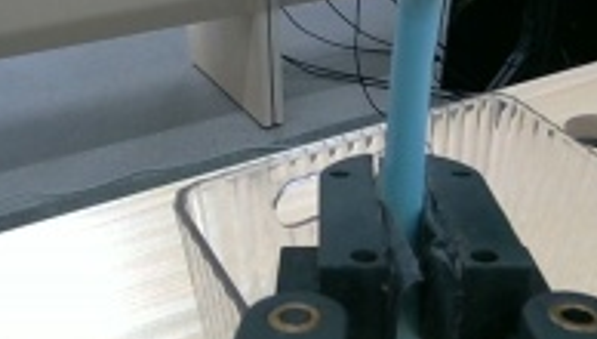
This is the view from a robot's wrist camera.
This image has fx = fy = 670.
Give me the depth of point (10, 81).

The estimated depth of point (10, 81) from the camera is 83.1 in.

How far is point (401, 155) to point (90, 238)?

Straight-line distance, point (401, 155) to point (90, 238): 10.8 in.

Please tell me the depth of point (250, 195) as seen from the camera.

In this image, the depth of point (250, 195) is roughly 6.8 in.

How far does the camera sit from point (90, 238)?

The distance from the camera to point (90, 238) comes out to 13.3 in.

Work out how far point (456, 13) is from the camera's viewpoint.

Along the camera's viewing axis, point (456, 13) is 56.3 in out.

